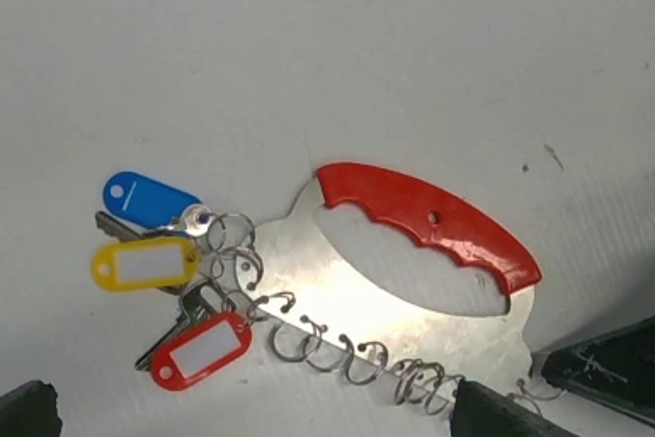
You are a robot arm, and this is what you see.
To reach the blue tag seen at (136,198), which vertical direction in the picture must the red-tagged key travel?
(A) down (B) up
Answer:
B
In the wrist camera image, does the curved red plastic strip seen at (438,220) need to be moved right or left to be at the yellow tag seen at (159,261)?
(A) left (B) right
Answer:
A
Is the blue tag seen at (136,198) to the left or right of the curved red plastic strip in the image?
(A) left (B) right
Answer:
A
